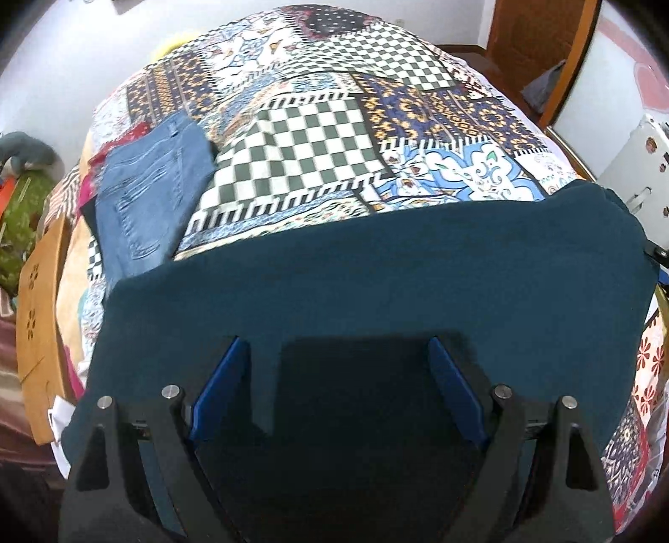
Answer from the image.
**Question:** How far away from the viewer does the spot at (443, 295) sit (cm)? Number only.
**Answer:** 12.0

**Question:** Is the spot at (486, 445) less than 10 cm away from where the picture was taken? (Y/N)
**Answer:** Y

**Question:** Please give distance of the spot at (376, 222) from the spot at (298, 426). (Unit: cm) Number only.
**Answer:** 11.0

